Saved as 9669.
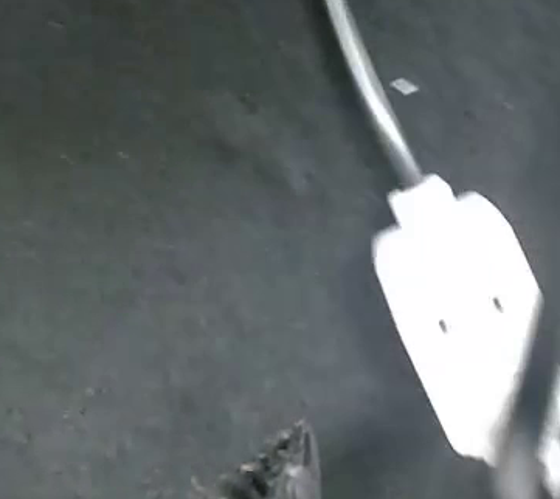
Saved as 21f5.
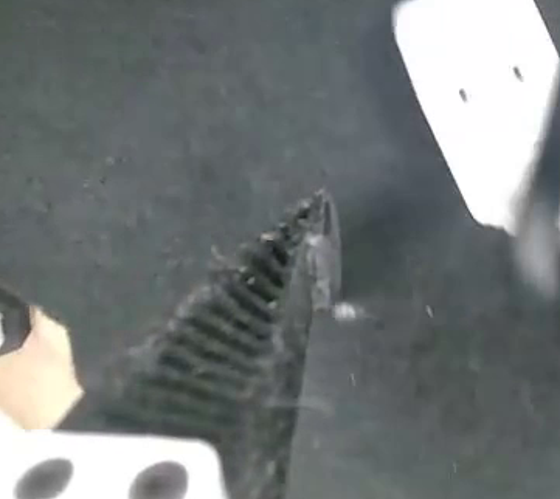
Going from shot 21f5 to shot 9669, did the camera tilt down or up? up
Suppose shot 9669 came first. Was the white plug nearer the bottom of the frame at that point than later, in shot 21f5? yes
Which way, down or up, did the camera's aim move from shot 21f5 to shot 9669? up
